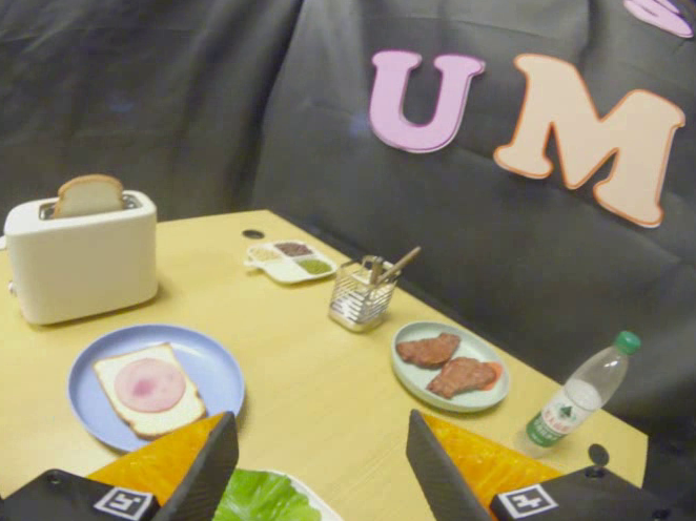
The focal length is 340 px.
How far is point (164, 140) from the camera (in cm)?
82.0
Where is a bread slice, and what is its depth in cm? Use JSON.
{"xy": [88, 194], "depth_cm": 33.8}
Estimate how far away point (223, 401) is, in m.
0.364
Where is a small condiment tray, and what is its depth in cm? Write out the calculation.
Position in the image: (290, 262)
Endpoints: (245, 262), (334, 262)
Apparent size = 334 - 245 = 89 px
True size ≈ 19.3 cm
Depth = focal length * true size / apparent size = 340 * 19.3 / 89 = 73.7 cm
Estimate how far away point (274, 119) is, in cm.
93.0
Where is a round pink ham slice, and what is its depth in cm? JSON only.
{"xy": [150, 384], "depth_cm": 33.7}
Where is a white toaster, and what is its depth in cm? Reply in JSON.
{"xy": [81, 257], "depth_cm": 35.8}
